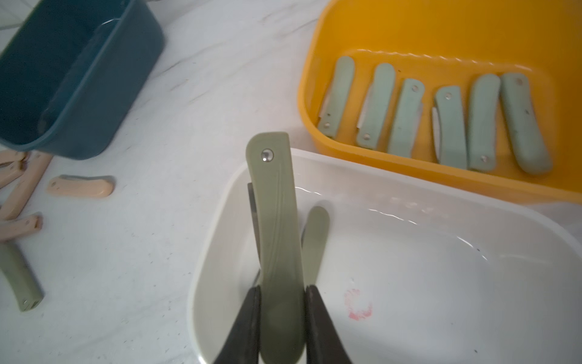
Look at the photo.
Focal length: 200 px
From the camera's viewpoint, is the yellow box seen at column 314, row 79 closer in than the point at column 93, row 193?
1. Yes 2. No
1. Yes

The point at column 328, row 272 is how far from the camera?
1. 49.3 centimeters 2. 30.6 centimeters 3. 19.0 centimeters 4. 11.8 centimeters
3. 19.0 centimeters

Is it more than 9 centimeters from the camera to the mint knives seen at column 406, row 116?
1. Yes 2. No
1. Yes

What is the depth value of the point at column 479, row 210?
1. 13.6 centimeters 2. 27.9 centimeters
1. 13.6 centimeters

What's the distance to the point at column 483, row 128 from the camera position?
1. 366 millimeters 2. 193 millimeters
2. 193 millimeters

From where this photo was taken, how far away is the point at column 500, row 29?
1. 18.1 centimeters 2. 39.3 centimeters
1. 18.1 centimeters

